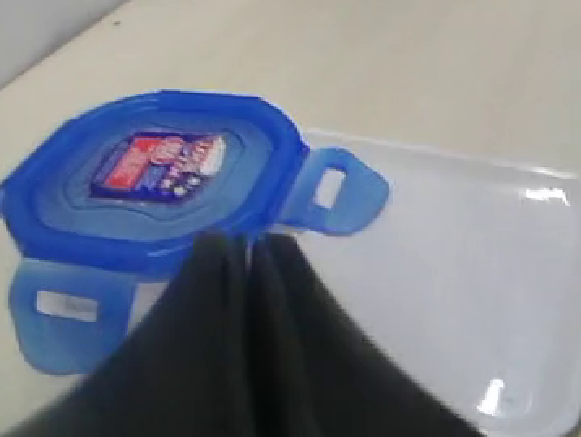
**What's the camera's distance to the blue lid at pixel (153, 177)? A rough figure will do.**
23 cm

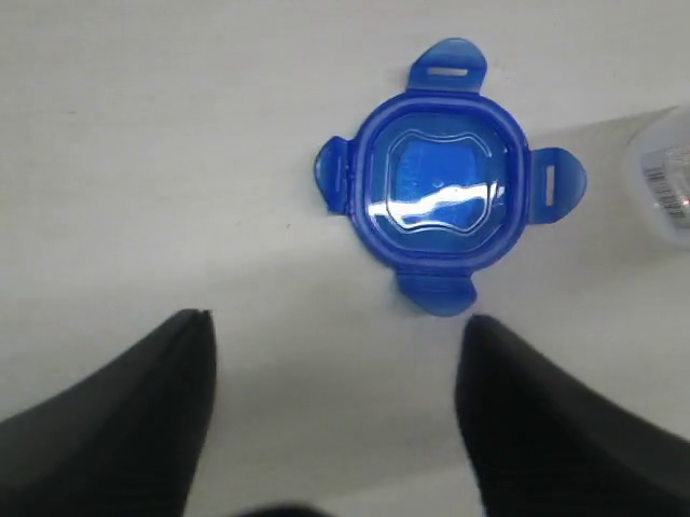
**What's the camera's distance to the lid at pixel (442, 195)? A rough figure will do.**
24 cm

